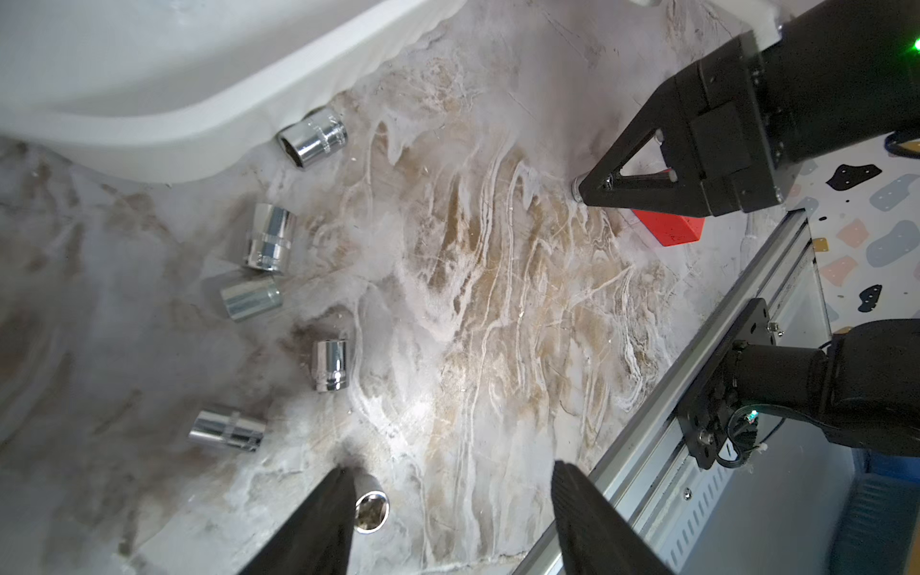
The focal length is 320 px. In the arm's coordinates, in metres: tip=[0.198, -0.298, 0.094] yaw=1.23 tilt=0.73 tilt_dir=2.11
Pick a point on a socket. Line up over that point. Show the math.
Socket: at (371, 504)
Going straight down, the gripper lands at: (375, 415)
Offset right in the image ≈ -0.009 m
Offset up in the image ≈ -0.028 m
Image right, in the arm's axes = (cos(yaw), sin(yaw)) = (cos(1.23), sin(1.23)) = (0.334, 0.942)
Image up, in the arm's axes = (-sin(yaw), cos(yaw)) = (-0.942, 0.334)
Move = offset right * image right + offset up * image up = -0.009 * (0.334, 0.942) + (-0.028) * (-0.942, 0.334) = (0.023, -0.018) m
Target = tip + move = (0.198, -0.298) + (0.023, -0.018) = (0.221, -0.316) m
Length of the move = sqrt(0.023^2 + (-0.018)^2) = 0.029 m
Already lined up (within 0.02 m)? 0.029 >= 0.02, so no
